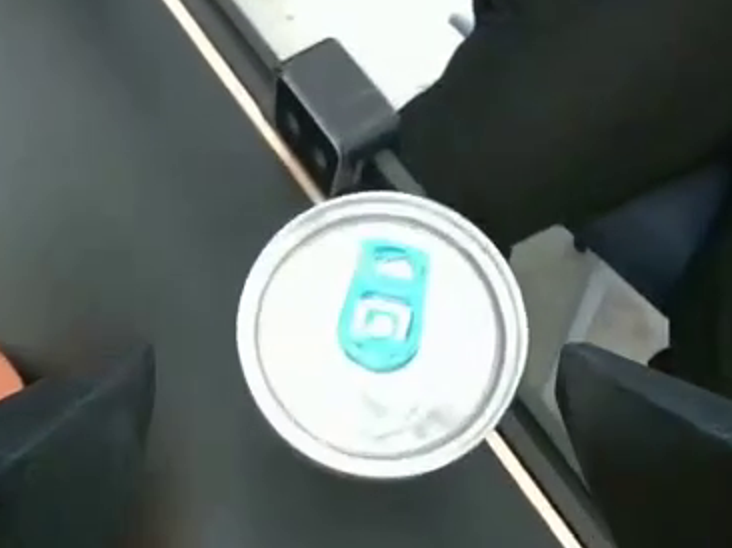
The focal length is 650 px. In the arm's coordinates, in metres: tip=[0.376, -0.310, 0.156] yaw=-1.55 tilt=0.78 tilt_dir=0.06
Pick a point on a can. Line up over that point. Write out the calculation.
Can: at (381, 315)
Going straight down, the gripper lands at: (359, 375)
Offset right in the picture: about 0.004 m
Offset up in the picture: about 0.011 m
Picture right, in the arm's axes = (cos(yaw), sin(yaw)) = (cos(-1.55), sin(-1.55)) = (0.021, -1.000)
Picture up, in the arm's axes = (-sin(yaw), cos(yaw)) = (1.000, 0.021)
Move = offset right * picture right + offset up * picture up = 0.004 * (0.021, -1.000) + 0.011 * (1.000, 0.021) = (0.011, -0.004) m
Target = tip + move = (0.376, -0.310) + (0.011, -0.004) = (0.387, -0.314) m
Length of the move = sqrt(0.011^2 + (-0.004)^2) = 0.012 m
Lined up already (within 0.02 m)? 0.012 < 0.02, so yes
